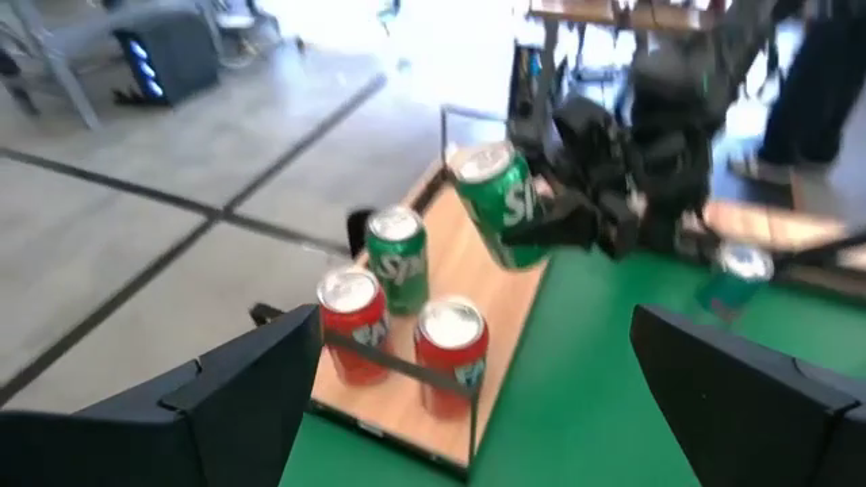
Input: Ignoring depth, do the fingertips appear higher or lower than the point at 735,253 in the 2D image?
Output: lower
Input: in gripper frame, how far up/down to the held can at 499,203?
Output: down by 4.0cm
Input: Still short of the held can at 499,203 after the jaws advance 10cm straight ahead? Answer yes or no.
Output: yes
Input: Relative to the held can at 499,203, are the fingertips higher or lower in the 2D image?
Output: lower
